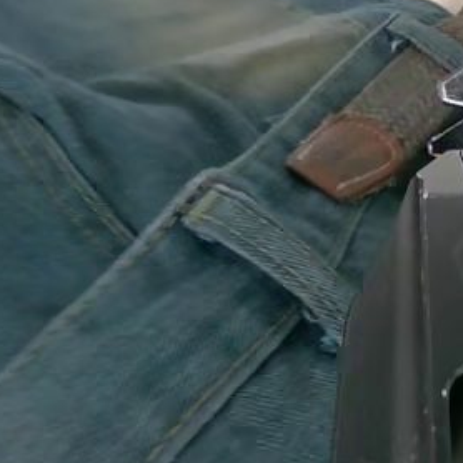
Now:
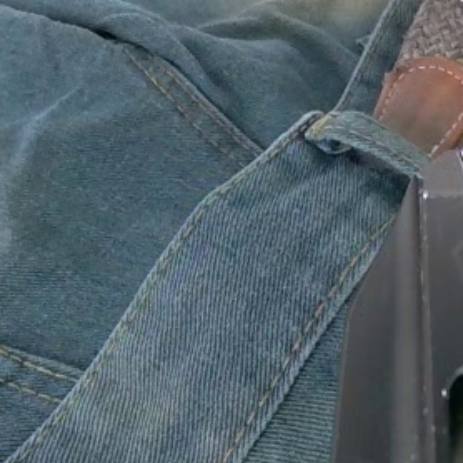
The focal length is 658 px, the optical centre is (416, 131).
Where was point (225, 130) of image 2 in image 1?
[93, 209]
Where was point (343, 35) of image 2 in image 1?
[251, 111]
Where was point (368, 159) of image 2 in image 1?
[248, 270]
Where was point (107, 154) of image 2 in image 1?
out of view
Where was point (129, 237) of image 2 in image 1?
out of view
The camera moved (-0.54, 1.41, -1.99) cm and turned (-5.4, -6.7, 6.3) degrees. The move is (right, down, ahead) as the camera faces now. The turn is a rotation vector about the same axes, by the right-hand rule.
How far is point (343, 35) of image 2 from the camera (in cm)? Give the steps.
Match in image 1: (251, 111)
Lens distortion: small
Without the rotation = (251, 111) rotated by (5.4, 6.7, -6.3) degrees = (325, 64)
Parallax in y = 64 - 35 = 29 px
Pixels from centre = 64 - 131 = -67 px
Depth = (focal length * move down - pixels from centre * move ahead) / parallax = (658 * 1.41 - (-67) * (-1.99)) / 29 = (927.78 - 133.33) / 29 = 794.45 / 29 = 27.4 cm
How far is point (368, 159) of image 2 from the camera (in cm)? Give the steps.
Match in image 1: (248, 270)
Lens distortion: small
Without the rotation = (248, 270) rotated by (5.4, 6.7, -6.3) degrees = (342, 217)
Parallax in y = 217 - 159 = 58 px
Pixels from centre = 217 - 131 = 86 px
Depth = (focal length * move down - pixels from centre * move ahead) / parallax = (658 * 1.41 - 86 * (-1.99)) / 58 = (927.78 - (-171.14)) / 58 = 1098.92 / 58 = 18.9 cm
